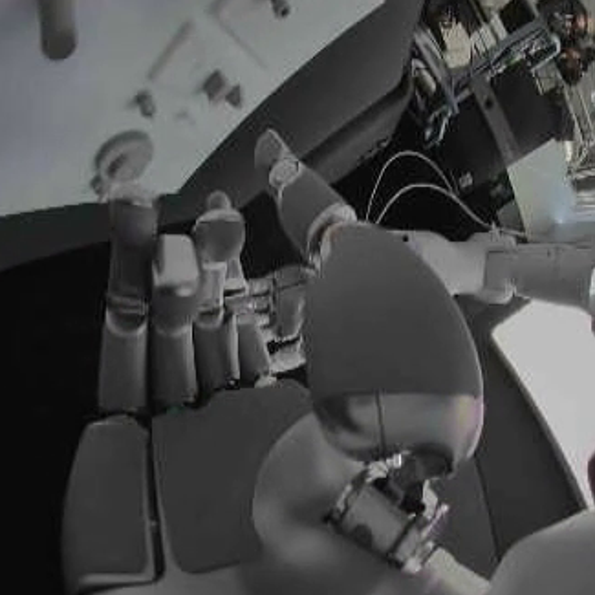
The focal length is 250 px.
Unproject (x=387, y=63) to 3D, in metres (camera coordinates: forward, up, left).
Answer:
(0.380, 0.363, -0.191)

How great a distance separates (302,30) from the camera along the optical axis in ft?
0.62

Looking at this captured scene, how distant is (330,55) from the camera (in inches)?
10.54

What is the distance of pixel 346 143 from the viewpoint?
36.02 inches

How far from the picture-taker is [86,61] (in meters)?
0.09

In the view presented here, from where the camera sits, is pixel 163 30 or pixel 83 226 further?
pixel 83 226

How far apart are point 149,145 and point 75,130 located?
0.08m

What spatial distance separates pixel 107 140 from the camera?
15.8 centimetres

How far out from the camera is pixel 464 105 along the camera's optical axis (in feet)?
2.88

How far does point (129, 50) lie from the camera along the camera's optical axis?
10.3 centimetres

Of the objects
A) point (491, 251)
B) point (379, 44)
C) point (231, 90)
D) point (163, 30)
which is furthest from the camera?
point (491, 251)

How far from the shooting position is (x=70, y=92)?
0.09 metres

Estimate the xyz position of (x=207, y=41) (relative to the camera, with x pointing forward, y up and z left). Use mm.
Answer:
(141, 160, 70)

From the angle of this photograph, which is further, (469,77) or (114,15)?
(469,77)

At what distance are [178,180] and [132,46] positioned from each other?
24.4 cm

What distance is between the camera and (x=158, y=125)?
19.3 cm

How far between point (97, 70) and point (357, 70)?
40.7cm

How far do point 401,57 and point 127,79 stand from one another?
0.53 m

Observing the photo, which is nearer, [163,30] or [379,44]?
[163,30]

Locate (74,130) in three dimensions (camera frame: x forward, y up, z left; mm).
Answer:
(121, 96, 175)

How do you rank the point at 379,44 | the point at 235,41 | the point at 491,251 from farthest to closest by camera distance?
the point at 491,251
the point at 379,44
the point at 235,41

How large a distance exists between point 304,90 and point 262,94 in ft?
0.31

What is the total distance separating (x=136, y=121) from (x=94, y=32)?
0.10m
